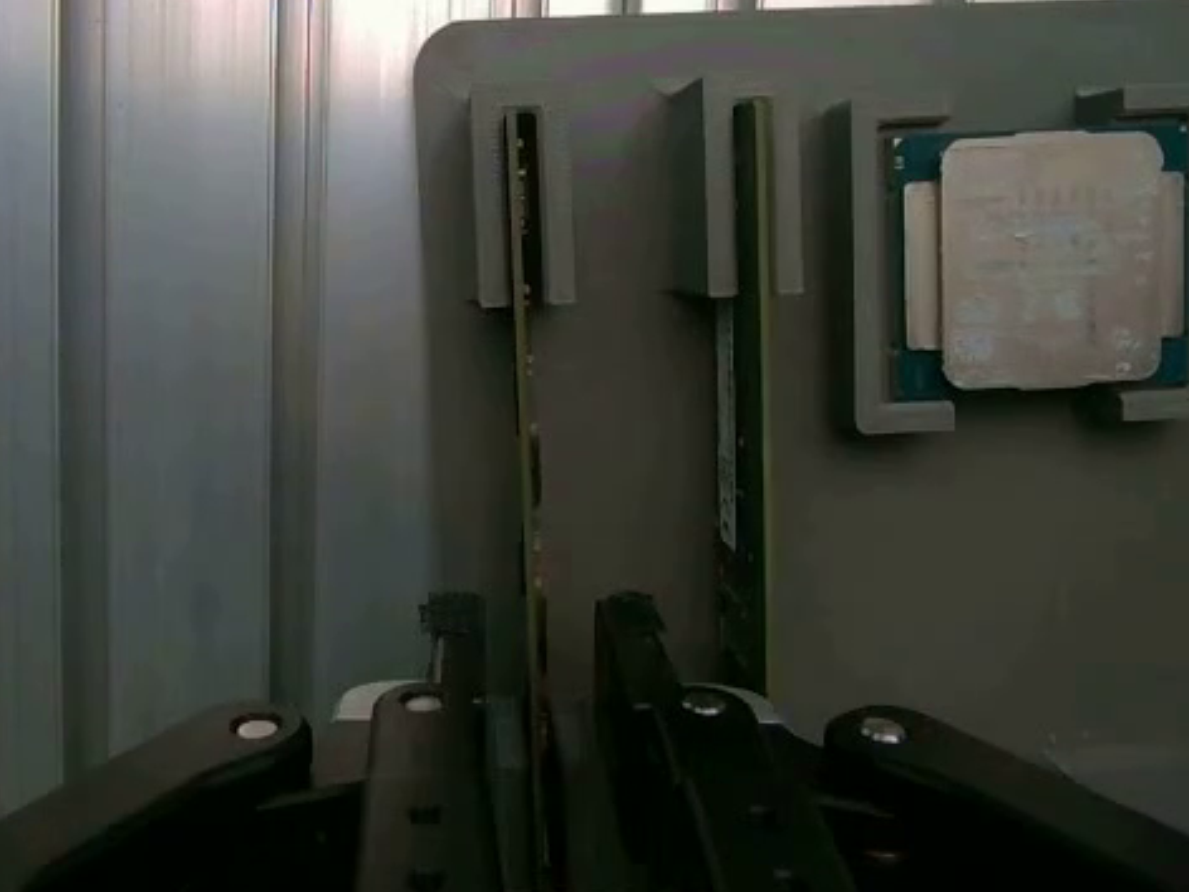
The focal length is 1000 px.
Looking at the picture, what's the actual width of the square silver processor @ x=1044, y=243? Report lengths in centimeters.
4.8 cm
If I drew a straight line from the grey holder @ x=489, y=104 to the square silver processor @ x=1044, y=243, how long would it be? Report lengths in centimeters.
9.6 cm
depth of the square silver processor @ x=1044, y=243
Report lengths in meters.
0.166 m
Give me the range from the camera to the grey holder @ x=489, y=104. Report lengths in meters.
0.156 m
